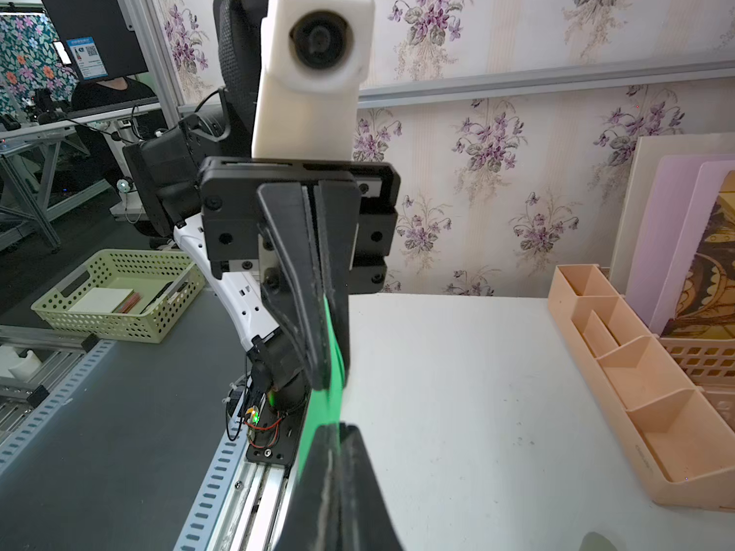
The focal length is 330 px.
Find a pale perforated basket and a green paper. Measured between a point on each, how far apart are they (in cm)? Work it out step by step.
Pale perforated basket: at (162, 274), depth ≈ 83.5 cm
Green paper: at (325, 398), depth ≈ 11.0 cm
Gap across the image ≈ 42.3 cm
Depth gap = 83.5 − 11.0 = 72.5 cm
Distance = √(gap across the image² + depth gap²) = √(42.3² + 72.5²) = 83.9 cm
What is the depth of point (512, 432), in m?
0.471
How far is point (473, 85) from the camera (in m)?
0.520
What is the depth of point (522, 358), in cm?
56.5
